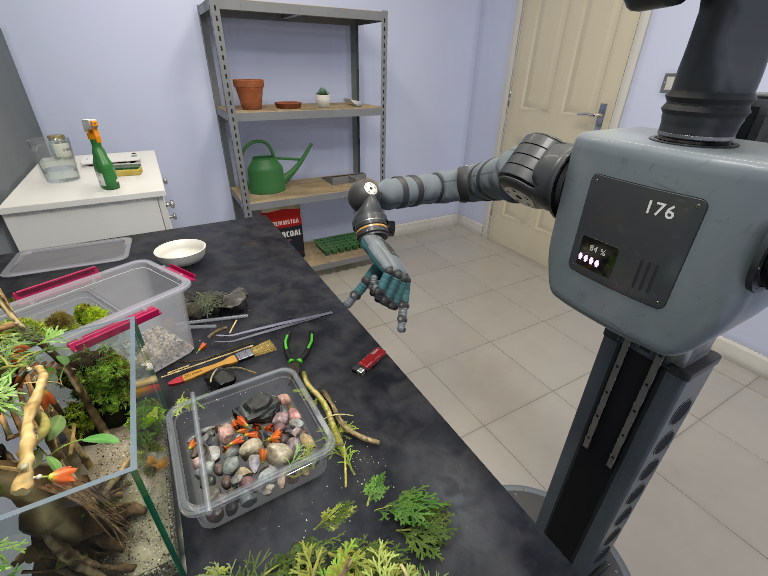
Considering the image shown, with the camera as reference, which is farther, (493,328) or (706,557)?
(493,328)

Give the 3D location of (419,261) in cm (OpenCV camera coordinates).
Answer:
(26.1, -19.5, 286.3)

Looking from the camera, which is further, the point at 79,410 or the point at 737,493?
the point at 737,493

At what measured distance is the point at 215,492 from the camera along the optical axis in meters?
0.490

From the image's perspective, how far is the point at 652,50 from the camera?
192.6 centimetres

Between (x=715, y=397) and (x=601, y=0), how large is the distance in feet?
6.795

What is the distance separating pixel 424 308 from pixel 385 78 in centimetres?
134.5

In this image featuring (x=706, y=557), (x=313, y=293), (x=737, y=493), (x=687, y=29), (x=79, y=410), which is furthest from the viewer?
(x=687, y=29)

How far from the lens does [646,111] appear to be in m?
2.011

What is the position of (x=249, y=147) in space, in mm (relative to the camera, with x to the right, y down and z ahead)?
(-838, -875, 2427)

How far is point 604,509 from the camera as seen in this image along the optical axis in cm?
77.1

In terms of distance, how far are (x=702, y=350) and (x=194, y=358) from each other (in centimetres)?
85.6

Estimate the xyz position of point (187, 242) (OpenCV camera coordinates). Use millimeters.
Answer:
(-564, -131, 1119)

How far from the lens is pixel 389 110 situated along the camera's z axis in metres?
2.771

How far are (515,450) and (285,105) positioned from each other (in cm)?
200.6

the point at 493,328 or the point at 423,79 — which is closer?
the point at 493,328

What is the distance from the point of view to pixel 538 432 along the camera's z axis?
153.7 centimetres

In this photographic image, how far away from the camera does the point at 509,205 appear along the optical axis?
297.5 centimetres

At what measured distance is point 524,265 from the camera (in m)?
2.833

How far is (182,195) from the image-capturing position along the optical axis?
2.361 metres

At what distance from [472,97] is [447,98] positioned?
0.231 metres

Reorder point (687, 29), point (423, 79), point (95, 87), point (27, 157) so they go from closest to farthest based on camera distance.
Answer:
point (27, 157), point (687, 29), point (95, 87), point (423, 79)

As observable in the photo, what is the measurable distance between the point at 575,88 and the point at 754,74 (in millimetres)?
2326
